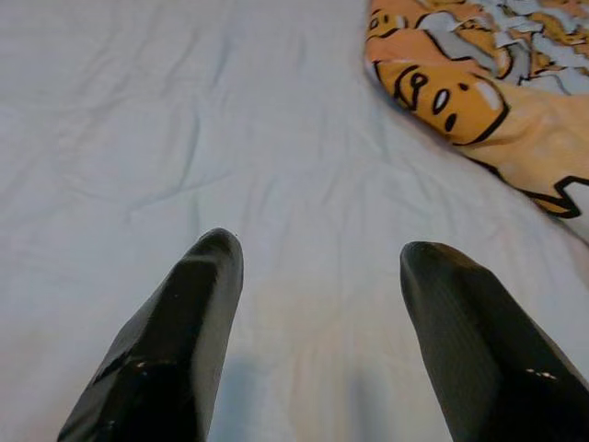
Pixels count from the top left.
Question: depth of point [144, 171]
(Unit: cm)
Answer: 25.4 cm

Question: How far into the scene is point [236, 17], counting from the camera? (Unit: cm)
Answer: 43.3 cm

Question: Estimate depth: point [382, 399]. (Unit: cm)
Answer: 19.3 cm

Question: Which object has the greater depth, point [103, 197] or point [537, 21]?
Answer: point [537, 21]

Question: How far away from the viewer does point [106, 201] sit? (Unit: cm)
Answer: 23.2 cm

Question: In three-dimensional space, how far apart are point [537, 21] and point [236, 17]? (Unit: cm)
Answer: 50.5 cm

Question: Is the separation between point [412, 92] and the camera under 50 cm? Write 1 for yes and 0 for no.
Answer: 1

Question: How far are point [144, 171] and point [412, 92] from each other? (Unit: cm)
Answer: 25.5 cm

